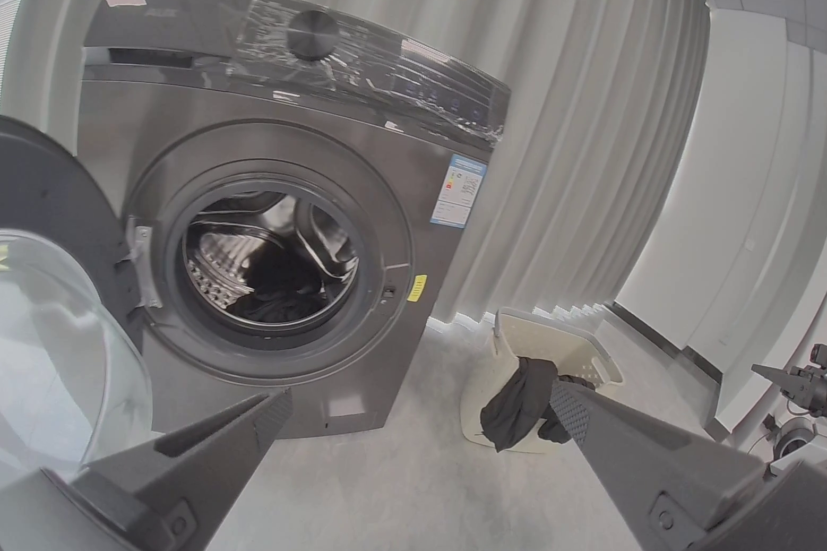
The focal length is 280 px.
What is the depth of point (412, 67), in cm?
30.8
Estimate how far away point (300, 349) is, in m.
0.454
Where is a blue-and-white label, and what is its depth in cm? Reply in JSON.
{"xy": [464, 176], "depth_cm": 40.9}
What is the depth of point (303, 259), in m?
0.690
